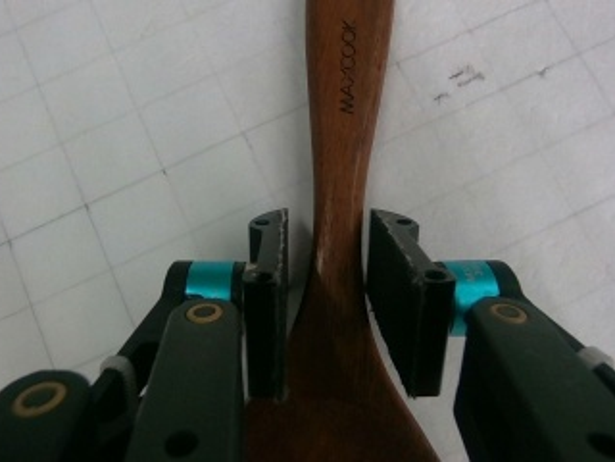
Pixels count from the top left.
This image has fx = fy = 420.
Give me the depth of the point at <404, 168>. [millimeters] 115 millimeters, roughly.
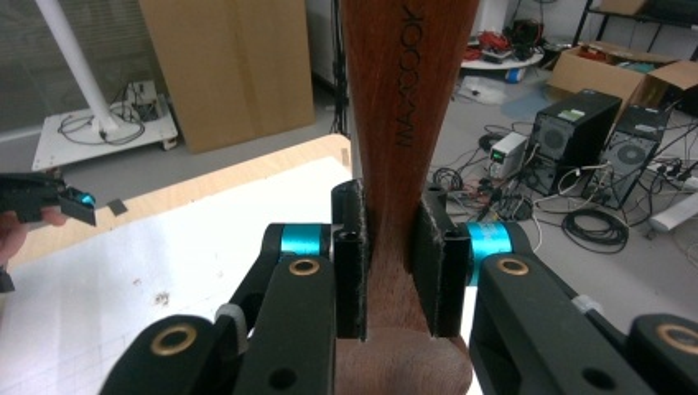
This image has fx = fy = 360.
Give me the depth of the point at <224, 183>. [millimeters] 648 millimeters, roughly.
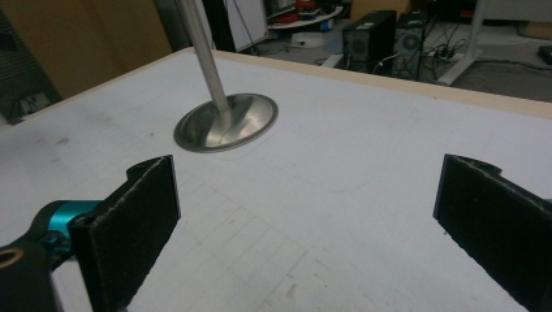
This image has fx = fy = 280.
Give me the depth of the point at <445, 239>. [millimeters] 202 millimeters, roughly.
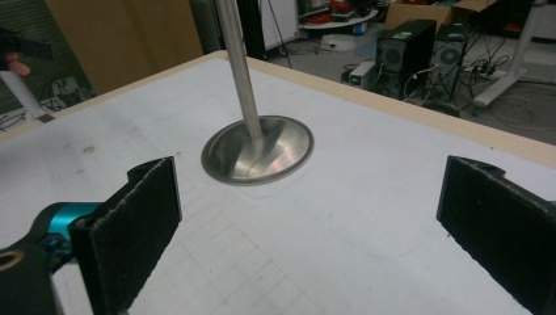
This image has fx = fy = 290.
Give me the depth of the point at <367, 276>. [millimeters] 220 millimeters, roughly.
